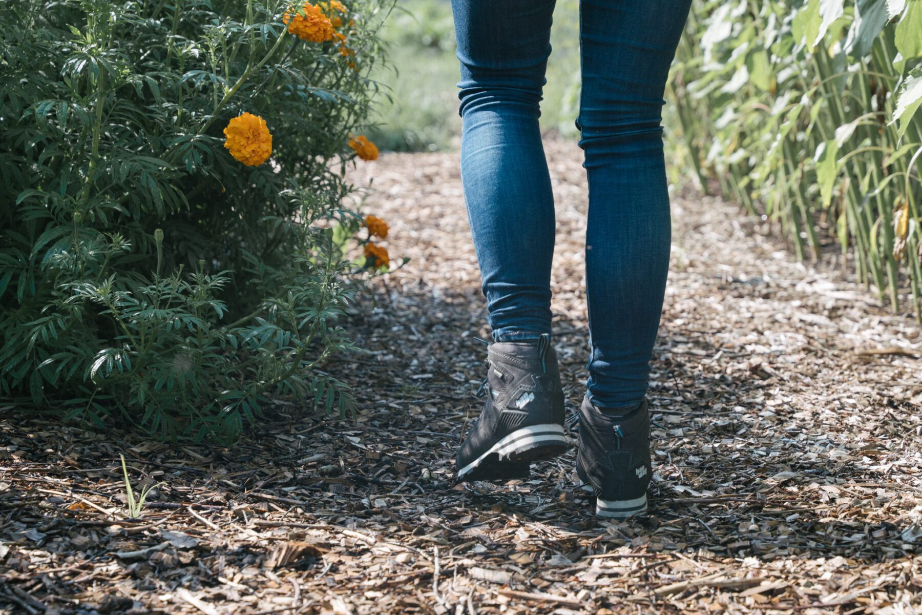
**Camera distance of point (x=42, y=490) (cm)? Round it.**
152 cm

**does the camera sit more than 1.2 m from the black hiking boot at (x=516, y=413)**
yes

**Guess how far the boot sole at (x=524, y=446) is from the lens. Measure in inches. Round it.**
59 in

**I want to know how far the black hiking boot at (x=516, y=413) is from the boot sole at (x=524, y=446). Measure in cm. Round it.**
4 cm

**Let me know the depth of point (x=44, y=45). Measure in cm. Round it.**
162 cm

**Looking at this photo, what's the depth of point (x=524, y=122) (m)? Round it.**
1.54 m

